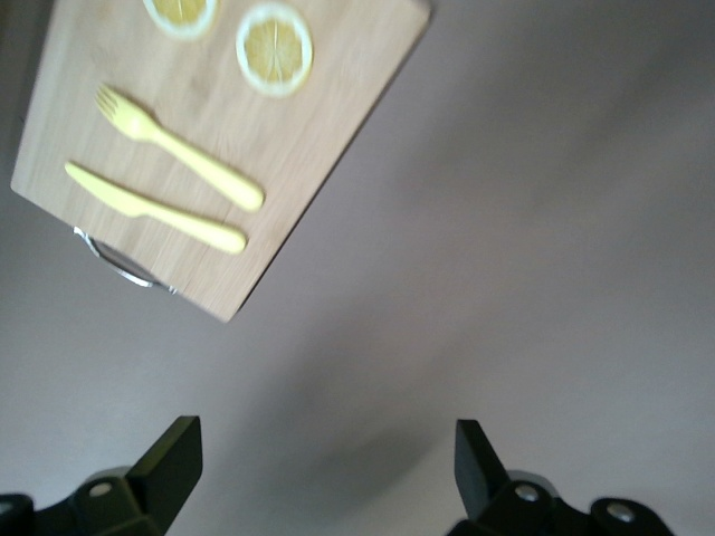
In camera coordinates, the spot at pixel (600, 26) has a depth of 30.3 cm.
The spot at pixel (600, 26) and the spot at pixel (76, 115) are 41.6 cm apart.
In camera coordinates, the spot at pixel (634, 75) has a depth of 31.3 cm.
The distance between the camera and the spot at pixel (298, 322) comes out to 44.2 cm.
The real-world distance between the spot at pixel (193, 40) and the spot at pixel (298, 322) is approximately 26.4 cm.
